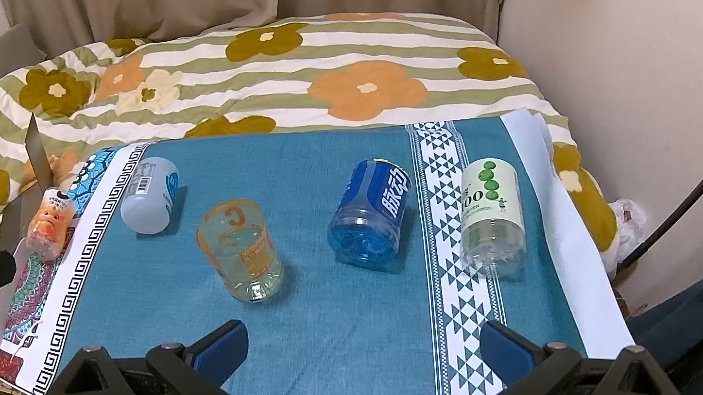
Prompt: How much jaw opening does the cup at pixel (x=232, y=234) require? No need to be exact.
Response: 53mm

Prompt: What depth would a depth sensor at the camera report for the cup at pixel (x=232, y=234)? No need to be exact.
Response: 283mm

